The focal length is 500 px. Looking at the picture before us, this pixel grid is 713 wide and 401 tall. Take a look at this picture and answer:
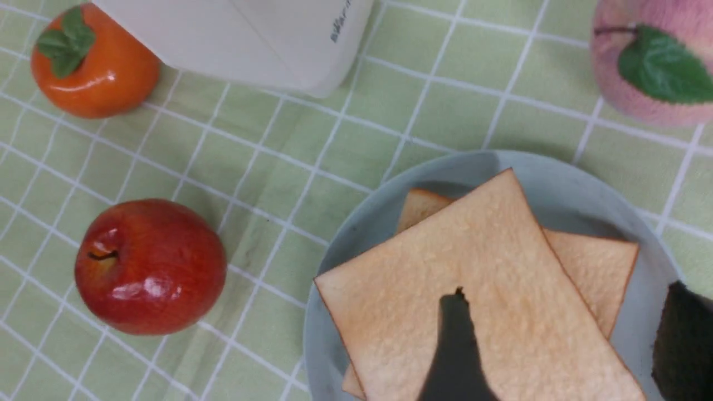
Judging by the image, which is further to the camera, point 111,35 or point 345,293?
point 111,35

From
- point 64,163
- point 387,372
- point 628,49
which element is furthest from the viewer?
point 64,163

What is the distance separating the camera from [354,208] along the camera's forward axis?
0.308 metres

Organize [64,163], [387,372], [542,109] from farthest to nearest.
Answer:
[64,163] > [542,109] > [387,372]

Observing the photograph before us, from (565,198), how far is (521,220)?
1.34 inches

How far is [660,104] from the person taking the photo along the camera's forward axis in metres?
0.214

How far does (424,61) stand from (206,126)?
16.3cm

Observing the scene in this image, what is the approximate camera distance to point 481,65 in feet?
0.983

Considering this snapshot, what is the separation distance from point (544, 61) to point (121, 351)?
1.066 feet

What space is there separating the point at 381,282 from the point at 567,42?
170mm

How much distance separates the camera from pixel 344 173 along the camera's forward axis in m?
0.316

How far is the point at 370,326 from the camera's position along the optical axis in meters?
0.251

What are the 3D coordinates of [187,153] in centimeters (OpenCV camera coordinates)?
(-12.9, -4.1, 36.6)

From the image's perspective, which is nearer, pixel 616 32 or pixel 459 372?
pixel 459 372

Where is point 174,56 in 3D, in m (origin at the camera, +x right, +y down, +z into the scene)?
(-0.118, -0.094, 0.312)

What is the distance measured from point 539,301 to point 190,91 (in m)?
0.290

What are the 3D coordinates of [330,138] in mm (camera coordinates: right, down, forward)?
(-24, -46, 326)

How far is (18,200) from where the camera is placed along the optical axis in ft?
1.372

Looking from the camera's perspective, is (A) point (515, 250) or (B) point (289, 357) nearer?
(A) point (515, 250)

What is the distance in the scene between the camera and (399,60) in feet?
1.052

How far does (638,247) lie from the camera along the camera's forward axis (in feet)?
0.762

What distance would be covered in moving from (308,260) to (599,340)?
0.545 ft

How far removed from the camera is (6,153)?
17.33 inches
